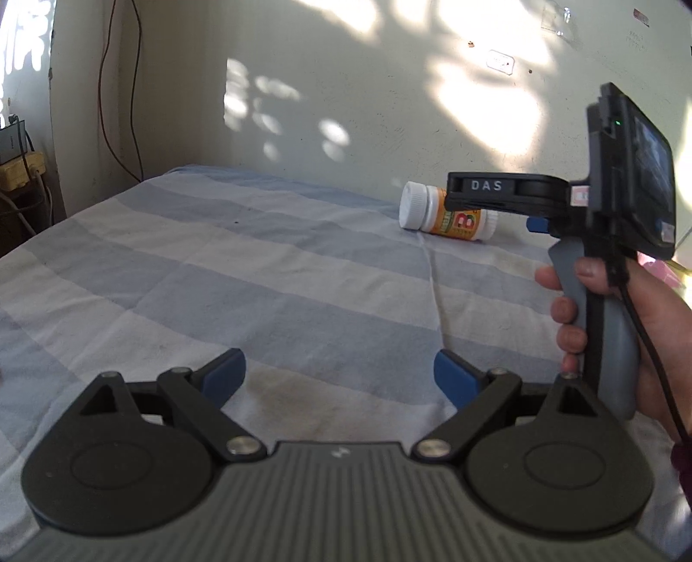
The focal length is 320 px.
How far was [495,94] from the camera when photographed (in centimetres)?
31.1

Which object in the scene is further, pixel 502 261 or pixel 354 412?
pixel 502 261

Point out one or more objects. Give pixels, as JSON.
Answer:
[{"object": "cable", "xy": [132, 91]}]

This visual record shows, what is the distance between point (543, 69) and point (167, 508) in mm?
467

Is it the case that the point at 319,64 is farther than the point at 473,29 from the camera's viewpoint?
Yes

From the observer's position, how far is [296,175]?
1.429 feet

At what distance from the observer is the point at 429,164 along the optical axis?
38.4cm

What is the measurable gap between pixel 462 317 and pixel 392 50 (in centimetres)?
31.6

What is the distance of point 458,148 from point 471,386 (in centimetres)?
34.5

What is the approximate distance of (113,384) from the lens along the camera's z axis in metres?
0.076

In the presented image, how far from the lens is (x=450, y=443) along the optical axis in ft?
0.201

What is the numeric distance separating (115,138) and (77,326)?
0.436 m

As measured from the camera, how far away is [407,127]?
0.365m

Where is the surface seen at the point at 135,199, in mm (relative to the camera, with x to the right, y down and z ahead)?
(-241, -93, 322)

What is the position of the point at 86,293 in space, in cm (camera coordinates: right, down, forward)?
(-18.8, 1.1, 18.7)

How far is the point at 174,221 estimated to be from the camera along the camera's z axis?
29.0 cm

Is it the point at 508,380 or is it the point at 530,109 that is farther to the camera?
the point at 530,109

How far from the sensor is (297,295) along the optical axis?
0.224 meters
